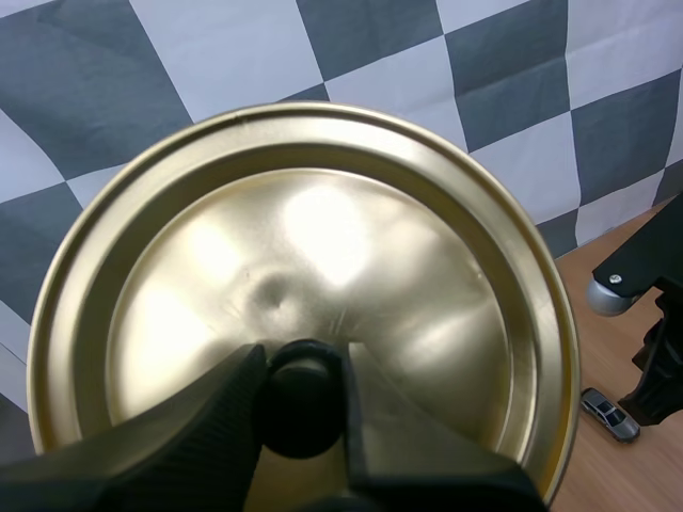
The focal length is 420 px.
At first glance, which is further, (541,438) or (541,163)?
(541,163)

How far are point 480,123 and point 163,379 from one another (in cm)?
51.9

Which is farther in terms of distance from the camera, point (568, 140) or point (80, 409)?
point (568, 140)

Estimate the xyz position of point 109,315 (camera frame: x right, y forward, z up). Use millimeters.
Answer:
(-86, 148, -22)

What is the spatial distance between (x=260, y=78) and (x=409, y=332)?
16.11 inches

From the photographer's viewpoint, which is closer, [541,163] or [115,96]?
[115,96]

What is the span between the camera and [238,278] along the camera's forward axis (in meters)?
0.15

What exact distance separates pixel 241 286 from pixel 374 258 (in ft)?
0.16

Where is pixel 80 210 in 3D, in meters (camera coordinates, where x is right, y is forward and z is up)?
(-0.307, 0.470, 0.051)

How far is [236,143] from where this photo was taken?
0.15 metres

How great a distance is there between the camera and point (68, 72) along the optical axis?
16.39 inches

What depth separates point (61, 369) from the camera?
0.14 meters

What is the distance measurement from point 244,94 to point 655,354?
452mm

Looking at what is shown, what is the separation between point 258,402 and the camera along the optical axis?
0.364 feet

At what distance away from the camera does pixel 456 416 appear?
143 millimetres

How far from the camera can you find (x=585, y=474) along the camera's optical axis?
0.43 metres

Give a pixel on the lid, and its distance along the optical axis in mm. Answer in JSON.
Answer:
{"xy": [321, 245], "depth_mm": 150}

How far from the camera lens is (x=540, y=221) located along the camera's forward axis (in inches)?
25.22
